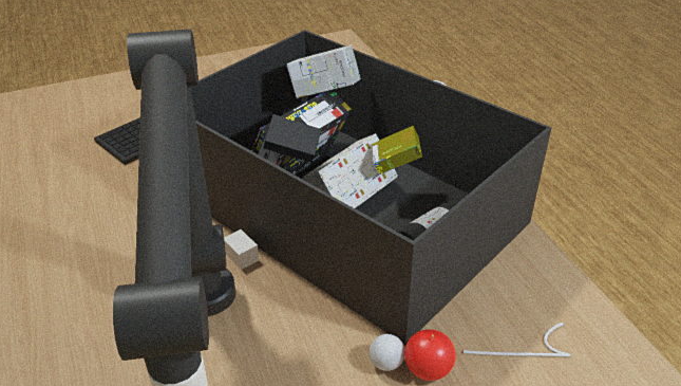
Between the box located at (324, 72) and the ball located at (386, 352), which is at greater depth?
Answer:
box
What is the Euclidean distance between the ball located at (386, 352) and the box located at (324, 72), in millimetres? Leave out the unit.
Answer:
600
how far away is point (181, 288) from the camera in this shot
(in millimetres) Leave out the unit.
Answer:
660
Between point (242, 131) and point (243, 210), what's the distance, in millimetres? Leave out the unit.
Answer:
287
Point (327, 276) — depth, in millimetres? Leave out the unit.
Answer:
1150
Tell me the distance from the camera to point (483, 247). (in millimetres) Leave out the unit.
Answer:
1175
I want to know how far point (464, 160) is from point (483, 247). (in millimetres) Leave out the unit.
Answer:
240
Let me know how far beyond point (243, 210) point (242, 131) sits along the viewing direction. (in millimetres) Leave out the unit.
Answer:
232
